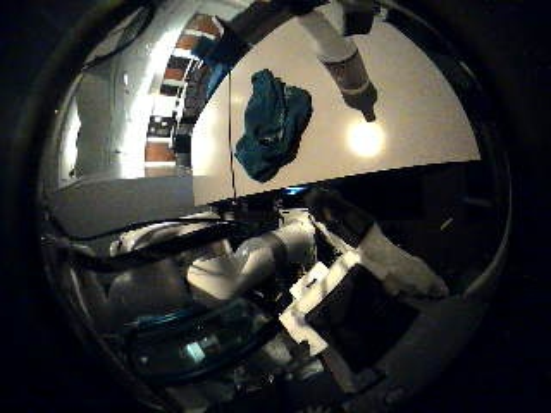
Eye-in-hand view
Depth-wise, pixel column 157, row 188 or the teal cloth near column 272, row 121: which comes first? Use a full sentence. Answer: In this photo, of pixel column 157, row 188 and the teal cloth near column 272, row 121, the one closer to the camera is the teal cloth near column 272, row 121.
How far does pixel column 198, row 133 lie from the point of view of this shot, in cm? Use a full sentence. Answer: Along the camera's viewing axis, pixel column 198, row 133 is 94.1 cm out.
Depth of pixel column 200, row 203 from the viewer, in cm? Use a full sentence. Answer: Measured from the camera, pixel column 200, row 203 is 97.6 cm away.
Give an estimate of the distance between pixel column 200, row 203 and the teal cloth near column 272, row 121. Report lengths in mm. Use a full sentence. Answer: The segment joining pixel column 200, row 203 and the teal cloth near column 272, row 121 has a length of 898 mm.
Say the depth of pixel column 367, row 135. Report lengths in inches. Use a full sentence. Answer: Pixel column 367, row 135 lies at roughly 8.6 in from the camera.
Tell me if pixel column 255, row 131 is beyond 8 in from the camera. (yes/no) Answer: yes
